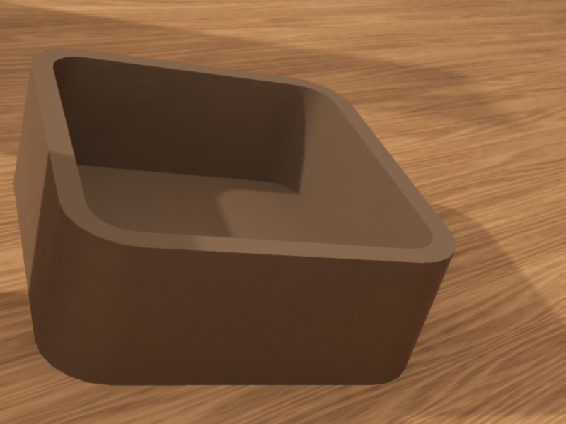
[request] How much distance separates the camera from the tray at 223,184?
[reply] Approx. 382 millimeters.
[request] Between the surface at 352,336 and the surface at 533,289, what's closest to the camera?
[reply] The surface at 352,336.
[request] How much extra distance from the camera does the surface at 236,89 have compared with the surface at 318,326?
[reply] Approx. 86 millimeters.
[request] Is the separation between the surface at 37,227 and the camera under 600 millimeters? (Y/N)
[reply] Y.
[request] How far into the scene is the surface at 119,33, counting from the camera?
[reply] Approx. 501 millimeters.
